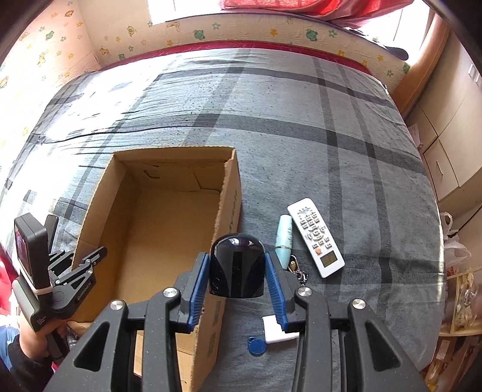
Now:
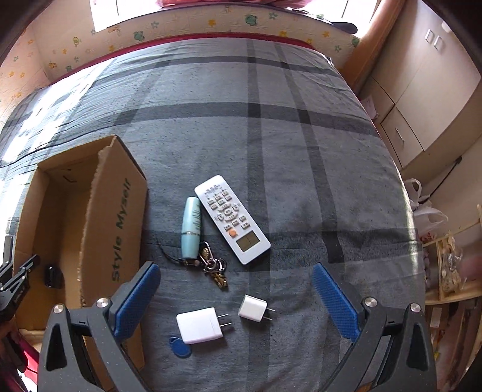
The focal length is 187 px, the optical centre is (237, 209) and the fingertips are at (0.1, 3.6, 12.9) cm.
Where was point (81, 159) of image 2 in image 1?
[176, 160]
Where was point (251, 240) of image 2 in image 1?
[331, 258]
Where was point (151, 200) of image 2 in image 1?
[245, 211]
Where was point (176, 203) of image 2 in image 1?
[269, 218]
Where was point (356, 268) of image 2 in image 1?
[398, 289]
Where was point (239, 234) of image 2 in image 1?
[323, 252]
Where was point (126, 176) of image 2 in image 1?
[236, 188]
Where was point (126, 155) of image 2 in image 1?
[236, 167]
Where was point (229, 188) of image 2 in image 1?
[317, 212]
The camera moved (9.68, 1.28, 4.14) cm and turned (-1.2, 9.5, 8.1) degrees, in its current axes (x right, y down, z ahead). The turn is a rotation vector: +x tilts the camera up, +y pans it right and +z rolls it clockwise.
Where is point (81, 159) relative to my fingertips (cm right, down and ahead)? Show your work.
Same point in image 1: (176, 160)
Lens distortion: too large to triangulate
Depth ~ 19.3 cm
Right of the camera ~ -22.9 cm
Down from the camera ~ -7.3 cm
Offset = (right, down, depth) - fingertips = (-22.9, -7.3, 19.3) - (0.1, 3.6, 12.9) = (-23.0, -10.9, 6.4) cm
Would closing now pinch that exact spot? no
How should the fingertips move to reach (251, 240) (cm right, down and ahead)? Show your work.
Same point in image 1: (331, 258)
Lens distortion: too large to triangulate
Depth ~ 24.9 cm
Right of the camera = (x - centre x) * depth / focal length = (251 - 237) * 24.9 / 187 = 1.9 cm
Down from the camera = (y - centre y) * depth / focal length = (240 - 209) * 24.9 / 187 = 4.1 cm
Offset = (right, down, depth) - fingertips = (1.9, 4.1, 24.9) - (0.1, 3.6, 12.9) = (1.8, 0.5, 12.0) cm
Would closing now pinch that exact spot? no
